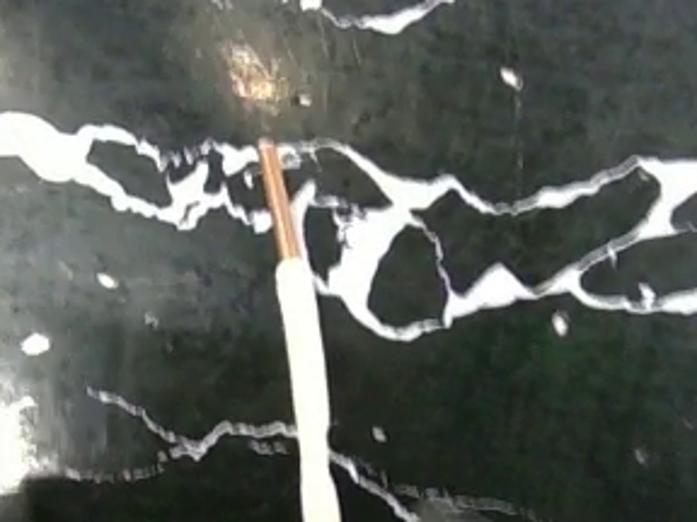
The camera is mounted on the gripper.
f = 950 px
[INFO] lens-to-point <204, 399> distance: 6 inches
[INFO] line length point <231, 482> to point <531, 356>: 2 inches
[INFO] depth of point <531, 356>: 6 inches
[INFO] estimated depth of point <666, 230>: 6 inches
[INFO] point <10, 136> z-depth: 6 inches
